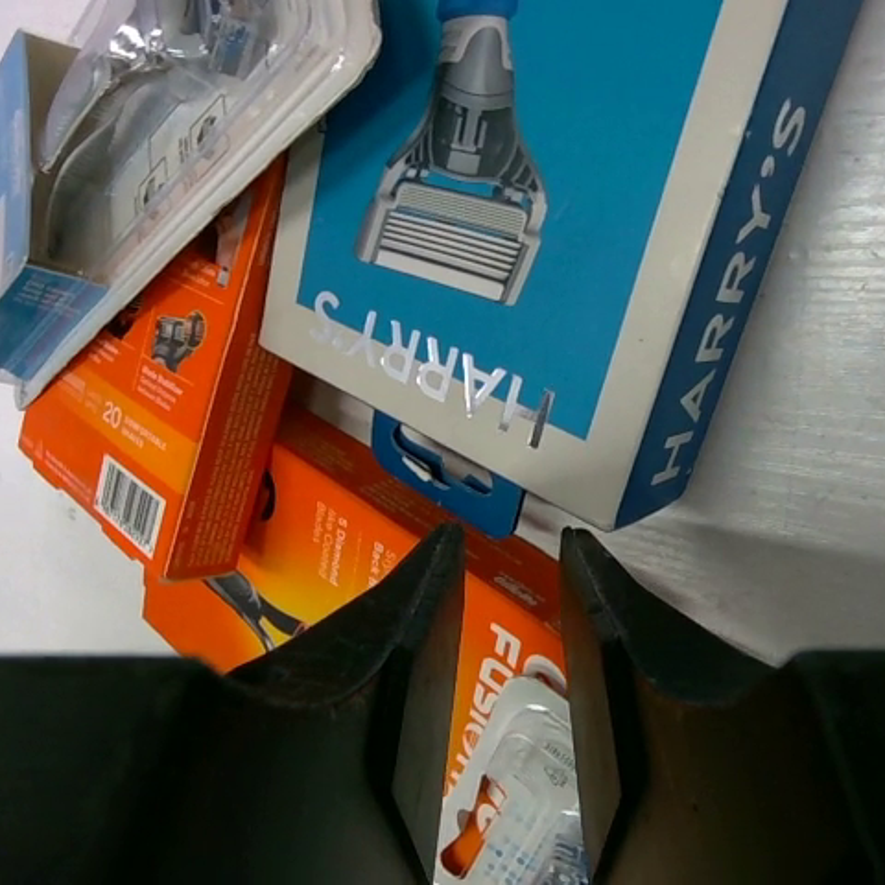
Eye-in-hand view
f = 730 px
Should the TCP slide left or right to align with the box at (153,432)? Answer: Left
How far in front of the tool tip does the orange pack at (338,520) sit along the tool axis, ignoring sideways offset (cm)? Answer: Approximately 3.0 centimeters
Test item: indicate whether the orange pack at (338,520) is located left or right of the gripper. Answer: Left
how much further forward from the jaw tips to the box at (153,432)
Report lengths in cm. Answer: Approximately 5.0 centimeters
